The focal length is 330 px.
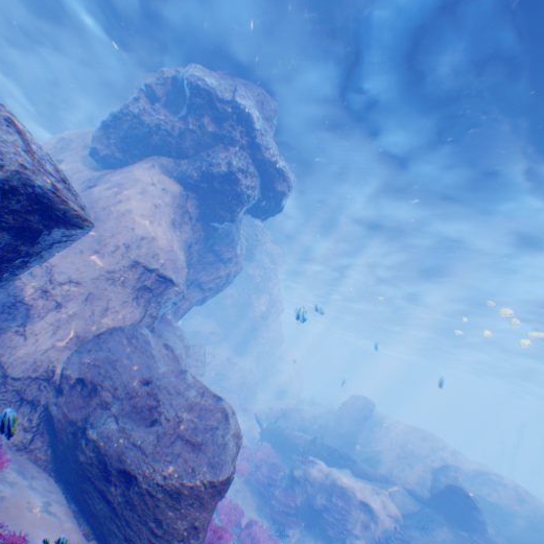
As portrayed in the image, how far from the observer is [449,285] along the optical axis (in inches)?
904

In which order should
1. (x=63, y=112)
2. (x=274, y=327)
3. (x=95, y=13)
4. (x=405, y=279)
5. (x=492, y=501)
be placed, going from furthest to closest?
1. (x=274, y=327)
2. (x=405, y=279)
3. (x=63, y=112)
4. (x=492, y=501)
5. (x=95, y=13)

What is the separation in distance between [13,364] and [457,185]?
15.2 m

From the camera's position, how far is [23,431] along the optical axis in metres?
5.74

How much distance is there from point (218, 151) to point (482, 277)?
17539mm

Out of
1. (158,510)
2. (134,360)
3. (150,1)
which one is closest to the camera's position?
(158,510)

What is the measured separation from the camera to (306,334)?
6577cm

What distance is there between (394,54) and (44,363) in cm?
1143

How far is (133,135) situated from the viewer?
11.2 metres

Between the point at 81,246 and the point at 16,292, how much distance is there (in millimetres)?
1700

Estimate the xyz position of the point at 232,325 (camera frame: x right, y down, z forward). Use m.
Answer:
(-3.32, 4.45, 27.58)

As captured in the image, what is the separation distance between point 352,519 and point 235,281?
1781cm

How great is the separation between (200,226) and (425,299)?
2153cm

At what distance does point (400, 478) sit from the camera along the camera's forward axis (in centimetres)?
1406

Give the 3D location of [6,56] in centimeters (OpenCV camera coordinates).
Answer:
(-1249, -1010, 1560)

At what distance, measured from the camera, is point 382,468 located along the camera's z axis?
579 inches

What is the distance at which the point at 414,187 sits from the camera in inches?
573

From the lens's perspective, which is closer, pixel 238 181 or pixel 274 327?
pixel 238 181

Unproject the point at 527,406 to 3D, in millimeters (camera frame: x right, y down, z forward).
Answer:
(46942, 24829, 62285)

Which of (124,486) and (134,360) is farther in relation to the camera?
(134,360)

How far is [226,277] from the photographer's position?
14560mm

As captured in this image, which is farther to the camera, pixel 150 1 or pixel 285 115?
pixel 285 115

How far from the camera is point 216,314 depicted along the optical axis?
27.3 metres
